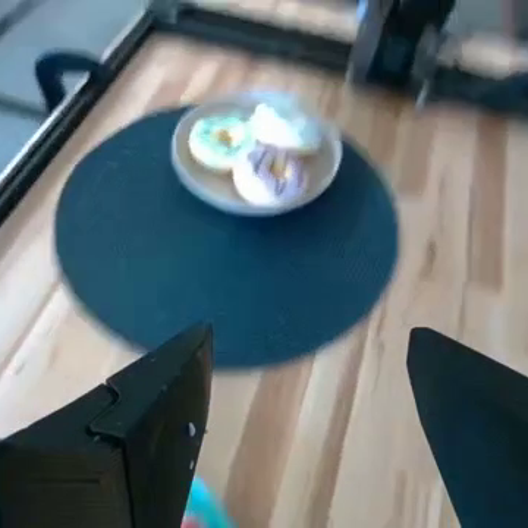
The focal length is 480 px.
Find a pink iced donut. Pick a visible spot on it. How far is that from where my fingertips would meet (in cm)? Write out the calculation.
Where the fingertips would meet: pixel (322, 351), depth ≈ 11.0 cm
Pink iced donut: pixel (269, 175), depth ≈ 51.7 cm
Forward = object depth - fingertip depth = 51.7 - 11.0 = 40.7 cm
Right of the fingertips ≈ -2.0 cm
Down from the fingertips ≈ -12.0 cm
Total distance = √(forward² + right² + down²) = √(40.7² + (-2.0)² + (-12.0)²) = 42.5 cm
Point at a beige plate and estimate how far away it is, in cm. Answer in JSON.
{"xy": [210, 184], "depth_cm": 53.8}
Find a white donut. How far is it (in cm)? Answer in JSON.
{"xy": [220, 134], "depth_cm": 56.5}
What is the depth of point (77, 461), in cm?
4.5
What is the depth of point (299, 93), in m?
0.68
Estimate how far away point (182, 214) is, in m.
0.54
